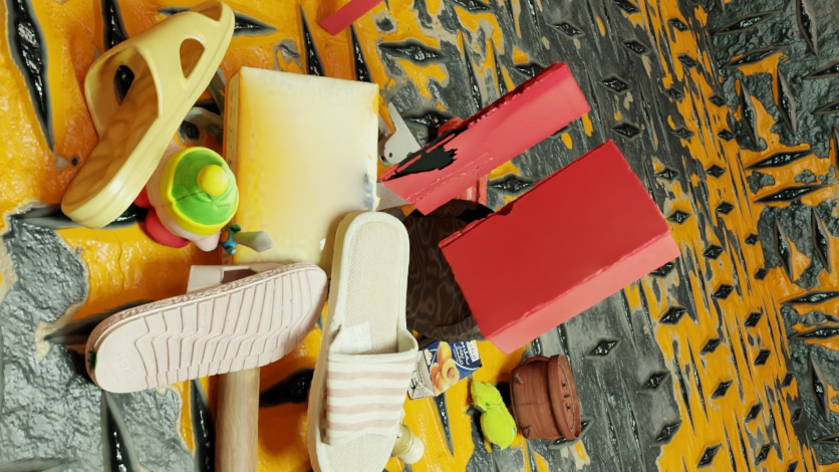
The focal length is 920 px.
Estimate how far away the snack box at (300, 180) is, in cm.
90.1
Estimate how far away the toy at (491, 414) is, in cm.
123.1
